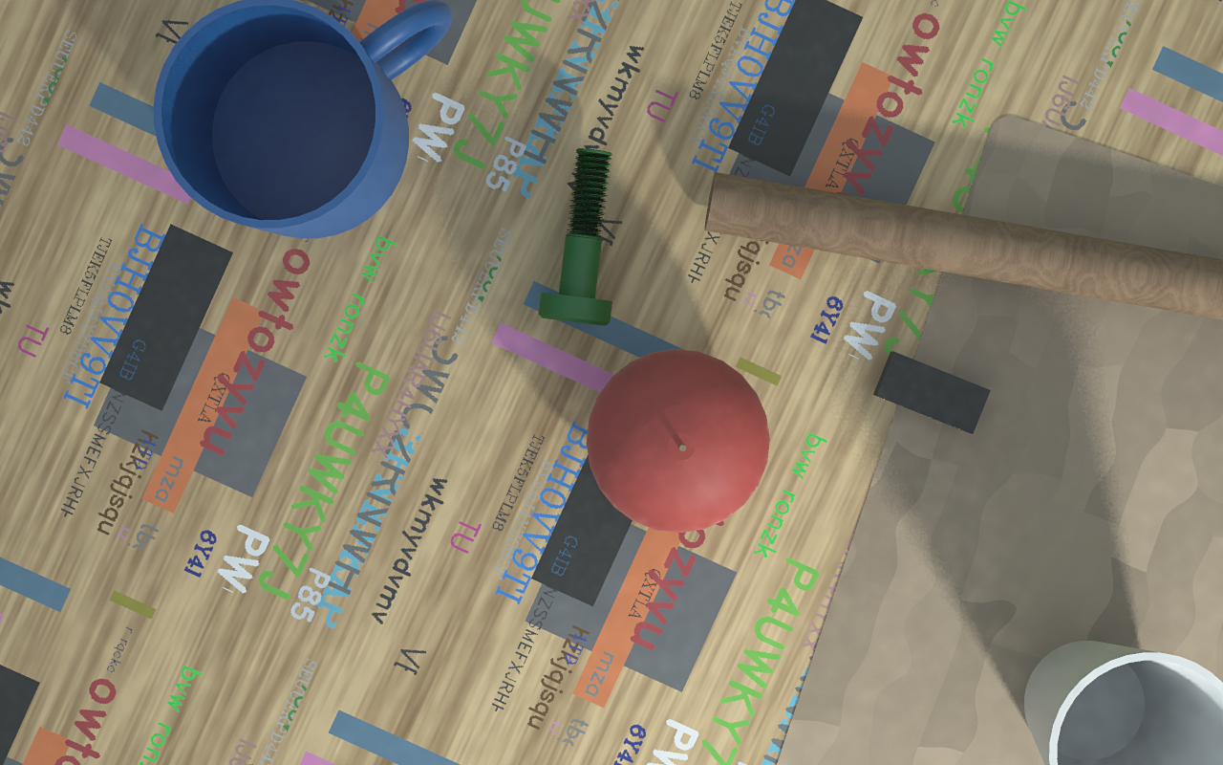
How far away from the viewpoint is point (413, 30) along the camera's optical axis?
0.72 metres

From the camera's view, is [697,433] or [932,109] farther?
[932,109]

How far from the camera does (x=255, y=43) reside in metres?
0.78

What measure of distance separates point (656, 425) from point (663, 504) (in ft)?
0.11

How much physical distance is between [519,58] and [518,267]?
0.292 ft

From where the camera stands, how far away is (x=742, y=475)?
29.63 inches

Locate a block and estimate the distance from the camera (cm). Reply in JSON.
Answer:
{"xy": [932, 392], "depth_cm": 80.0}

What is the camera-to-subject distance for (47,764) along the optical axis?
0.81m

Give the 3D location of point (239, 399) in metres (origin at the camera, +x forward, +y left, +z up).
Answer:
(0.809, 0.160, -0.007)

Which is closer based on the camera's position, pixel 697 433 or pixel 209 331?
pixel 697 433

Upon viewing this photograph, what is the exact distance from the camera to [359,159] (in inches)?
31.56

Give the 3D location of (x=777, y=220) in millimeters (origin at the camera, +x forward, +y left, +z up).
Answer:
(783, -69, 67)

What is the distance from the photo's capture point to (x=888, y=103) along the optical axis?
0.81 meters

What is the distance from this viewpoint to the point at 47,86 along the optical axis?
0.80 m

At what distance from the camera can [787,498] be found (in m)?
0.81

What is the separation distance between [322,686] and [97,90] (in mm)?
273

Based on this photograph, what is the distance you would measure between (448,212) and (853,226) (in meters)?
0.17
